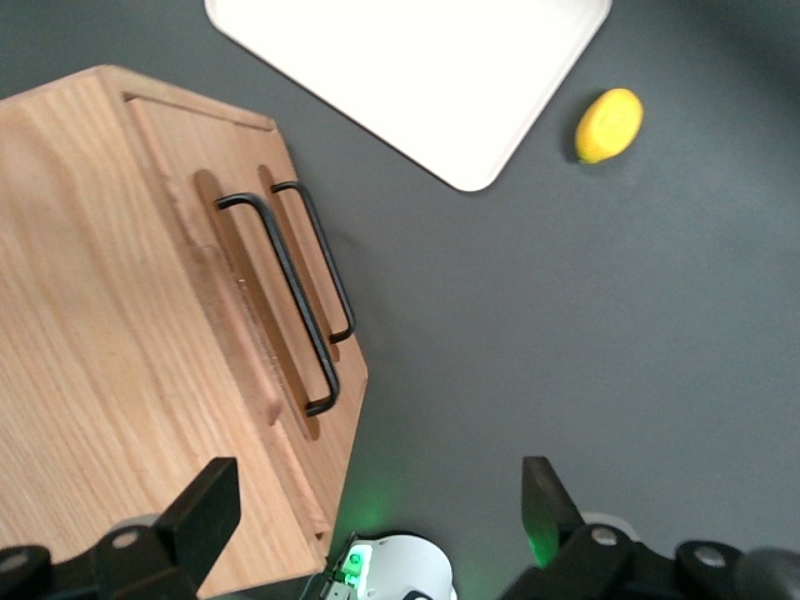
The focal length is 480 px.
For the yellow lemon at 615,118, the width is 0.059 meters.
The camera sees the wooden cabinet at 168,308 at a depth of 0.278 meters.
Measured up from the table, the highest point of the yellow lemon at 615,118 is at 0.040 meters.
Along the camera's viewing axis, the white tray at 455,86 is 0.547 meters out.
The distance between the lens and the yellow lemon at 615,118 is 0.517 meters.
